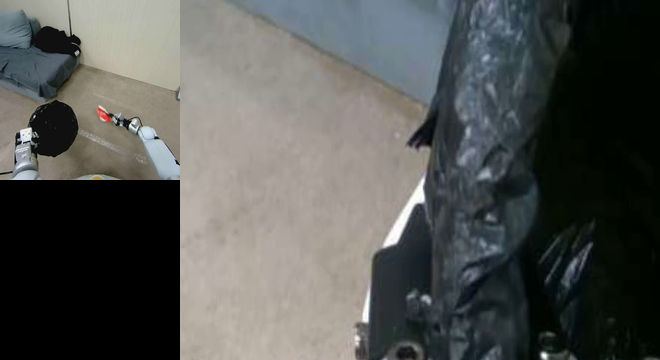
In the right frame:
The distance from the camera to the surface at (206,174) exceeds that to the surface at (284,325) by 19 centimeters.
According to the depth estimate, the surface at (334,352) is 51 centimeters from the camera.
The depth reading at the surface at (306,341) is 53 centimeters.
